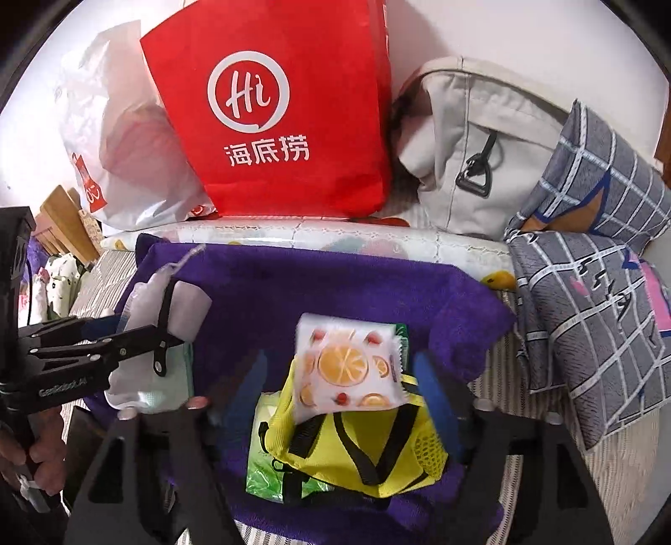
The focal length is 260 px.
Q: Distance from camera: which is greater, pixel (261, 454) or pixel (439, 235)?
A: pixel (439, 235)
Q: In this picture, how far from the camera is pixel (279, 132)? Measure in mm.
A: roughly 202 mm
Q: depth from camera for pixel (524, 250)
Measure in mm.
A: roughly 165 mm
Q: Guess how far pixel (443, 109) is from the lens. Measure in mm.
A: roughly 170 mm
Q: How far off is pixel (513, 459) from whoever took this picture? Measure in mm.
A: roughly 130 mm
